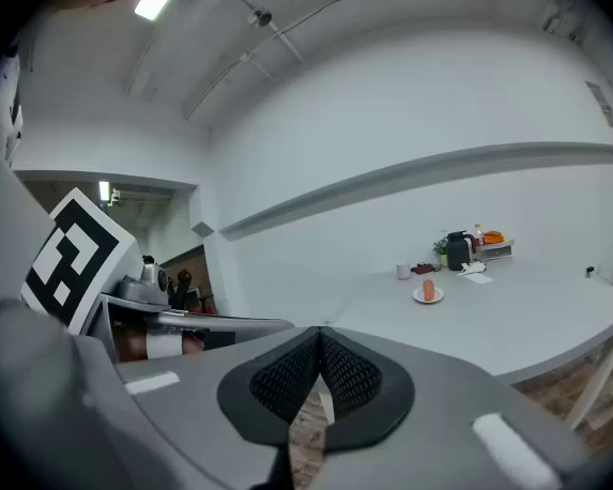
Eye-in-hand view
What is the depth value of the spot at pixel (324,183)?
Answer: Roughly 44.7 in
Taking depth into account, what's the distance between the spot at pixel (331,311) and the spot at pixel (455,303)?
Answer: Roughly 40.9 in
distance from the spot at pixel (324,183) to the spot at pixel (393,241)?
Answer: Roughly 25.8 in
